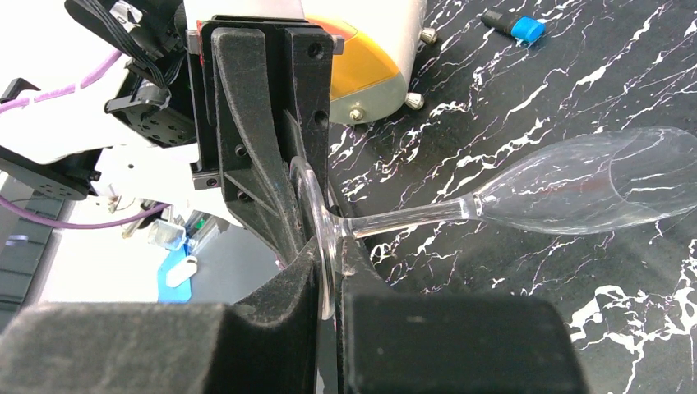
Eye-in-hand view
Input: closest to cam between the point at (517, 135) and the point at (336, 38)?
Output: The point at (336, 38).
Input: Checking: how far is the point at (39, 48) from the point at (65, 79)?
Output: 5.2 centimeters.
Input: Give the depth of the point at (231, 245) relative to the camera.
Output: 82.8 centimeters.
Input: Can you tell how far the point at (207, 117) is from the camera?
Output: 18.8 centimeters.
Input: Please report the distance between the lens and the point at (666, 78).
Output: 33.2 centimeters.
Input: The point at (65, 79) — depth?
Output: 58.1 centimeters.
